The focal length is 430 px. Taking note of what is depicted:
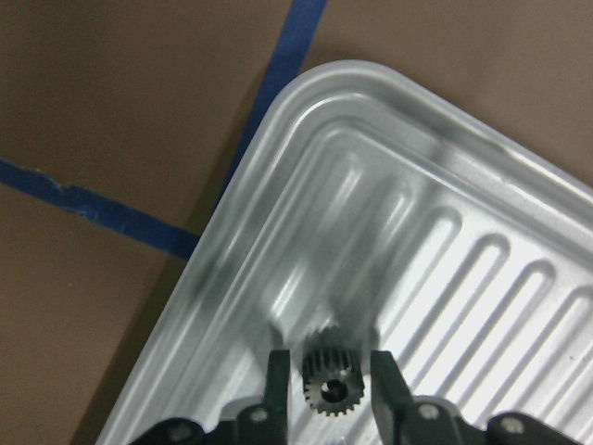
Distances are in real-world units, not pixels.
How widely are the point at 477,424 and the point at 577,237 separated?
79 millimetres

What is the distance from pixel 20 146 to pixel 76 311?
0.060 m

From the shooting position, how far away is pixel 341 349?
15.6 centimetres

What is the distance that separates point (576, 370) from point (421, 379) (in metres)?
0.059

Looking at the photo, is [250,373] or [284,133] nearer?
[284,133]

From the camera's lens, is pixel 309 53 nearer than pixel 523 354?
Yes

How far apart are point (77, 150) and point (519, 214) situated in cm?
15.0

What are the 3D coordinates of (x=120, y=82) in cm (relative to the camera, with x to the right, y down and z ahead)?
(-5.6, -4.5, 13.7)

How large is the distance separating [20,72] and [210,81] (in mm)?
60

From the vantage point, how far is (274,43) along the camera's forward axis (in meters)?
0.135

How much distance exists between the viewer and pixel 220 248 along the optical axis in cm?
14.4

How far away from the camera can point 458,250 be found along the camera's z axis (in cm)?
14.9

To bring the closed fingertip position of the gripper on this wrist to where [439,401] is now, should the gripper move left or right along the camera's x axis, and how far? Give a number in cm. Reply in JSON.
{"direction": "right", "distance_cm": 4.2}

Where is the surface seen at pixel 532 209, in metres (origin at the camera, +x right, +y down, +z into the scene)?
(0.080, -0.005, 0.146)

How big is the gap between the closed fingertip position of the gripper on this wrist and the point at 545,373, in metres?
0.081

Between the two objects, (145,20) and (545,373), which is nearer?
(145,20)

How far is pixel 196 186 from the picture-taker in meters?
0.145

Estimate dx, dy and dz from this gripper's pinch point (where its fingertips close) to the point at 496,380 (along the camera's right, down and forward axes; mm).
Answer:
(62, 1, 1)

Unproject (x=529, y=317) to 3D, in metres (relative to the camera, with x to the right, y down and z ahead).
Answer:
(0.084, 0.034, 0.155)

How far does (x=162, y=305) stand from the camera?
155mm

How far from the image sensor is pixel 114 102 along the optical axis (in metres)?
0.139

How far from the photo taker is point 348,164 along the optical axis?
0.142 m

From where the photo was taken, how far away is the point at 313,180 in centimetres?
14.3

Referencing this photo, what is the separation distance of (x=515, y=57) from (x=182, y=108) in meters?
0.108
